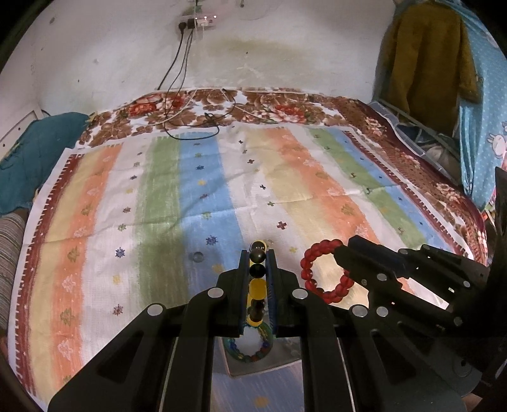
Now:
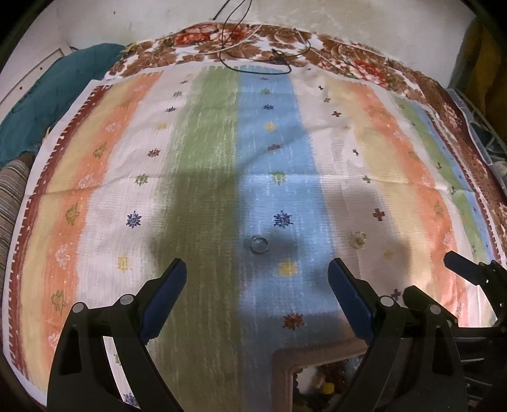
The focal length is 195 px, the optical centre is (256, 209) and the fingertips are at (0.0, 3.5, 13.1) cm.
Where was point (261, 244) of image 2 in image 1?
[199, 256]
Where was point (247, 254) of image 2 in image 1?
[191, 263]
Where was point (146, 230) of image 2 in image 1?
[129, 258]
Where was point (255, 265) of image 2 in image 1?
[196, 268]
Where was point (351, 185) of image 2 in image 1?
[258, 211]
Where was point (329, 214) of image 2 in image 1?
[242, 232]
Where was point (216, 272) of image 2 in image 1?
[174, 275]
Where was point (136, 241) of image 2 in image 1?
[124, 265]
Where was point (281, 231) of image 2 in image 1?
[211, 247]
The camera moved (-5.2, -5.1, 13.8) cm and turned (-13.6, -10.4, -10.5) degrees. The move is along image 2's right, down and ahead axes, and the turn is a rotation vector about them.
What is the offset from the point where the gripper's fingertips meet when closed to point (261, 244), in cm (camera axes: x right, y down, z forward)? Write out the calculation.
In image 1: (199, 256)
Lens distortion: small
Corrected for the turn = (199, 256) rotated by (13.6, 10.4, 10.5) degrees = (234, 201)
Shift in y = 201 - 244 = -43 px
Pixels from centre = 201 - 209 = -8 px
Depth = (focal length * move down - pixels from centre * move ahead) / shift = (195 * (-5.1) - (-8) * 13.8) / (-43) = (-994.5 - (-110.4)) / (-43) = -884.1 / (-43) = 20.6 cm
Right of the camera = (x - centre x) * depth / focal length = (261 - 256) * 20.6 / 195 = 0.5 cm
Down from the camera = (y - centre y) * depth / focal length = (244 - 209) * 20.6 / 195 = 3.7 cm
Offset = (right, down, depth) - fingertips = (0.5, 3.7, 20.6) - (0.0, 3.5, 13.1) = (0.5, 0.2, 7.5) cm
Would the fingertips close on that exact spot? no
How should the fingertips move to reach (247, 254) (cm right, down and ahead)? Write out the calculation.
In image 1: (191, 263)
Lens distortion: small
Corrected for the turn = (191, 263) rotated by (13.6, 10.4, 10.5) degrees = (226, 206)
Shift in y = 206 - 254 = -48 px
Pixels from centre = 206 - 209 = -3 px
Depth = (focal length * move down - pixels from centre * move ahead) / shift = (195 * (-5.1) - (-3) * 13.8) / (-48) = (-994.5 - (-41.4)) / (-48) = -953.1 / (-48) = 19.9 cm
Right of the camera ≈ -1.0 cm
Down from the camera ≈ 4.8 cm
Offset = (right, down, depth) - fingertips = (-1.0, 4.8, 19.9) - (0.0, 3.5, 13.1) = (-1.0, 1.3, 6.8) cm
Would the fingertips close on that exact spot? no
